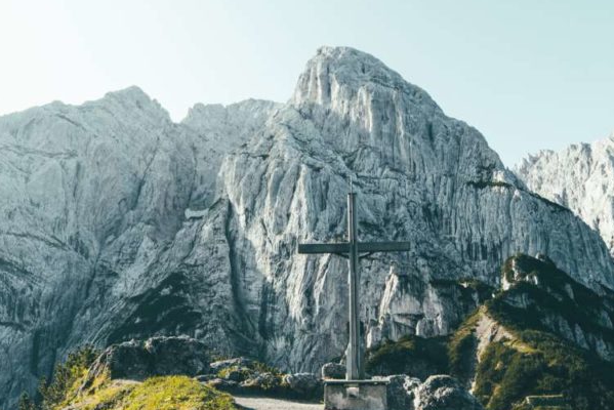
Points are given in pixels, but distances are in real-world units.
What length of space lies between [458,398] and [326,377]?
1702 cm

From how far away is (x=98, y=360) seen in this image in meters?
63.4

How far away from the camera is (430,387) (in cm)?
4526

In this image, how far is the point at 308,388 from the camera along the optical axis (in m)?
53.1

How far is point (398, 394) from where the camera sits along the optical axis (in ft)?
159

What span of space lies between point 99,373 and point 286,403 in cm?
2124

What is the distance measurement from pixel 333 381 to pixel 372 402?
2.91 meters

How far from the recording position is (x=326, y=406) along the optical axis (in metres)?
42.8

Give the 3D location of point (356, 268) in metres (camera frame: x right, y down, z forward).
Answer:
(3.55, 4.63, 45.14)

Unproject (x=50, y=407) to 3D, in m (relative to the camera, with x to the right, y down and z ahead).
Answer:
(-29.39, 23.55, 75.12)

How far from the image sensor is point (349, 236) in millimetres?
46646

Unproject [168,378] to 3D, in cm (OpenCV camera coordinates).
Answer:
(-1043, 1334, 4899)

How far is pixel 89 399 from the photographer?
5086cm

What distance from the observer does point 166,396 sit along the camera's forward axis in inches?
1631

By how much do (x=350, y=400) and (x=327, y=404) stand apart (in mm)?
1621

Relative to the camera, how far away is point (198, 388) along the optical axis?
1681 inches
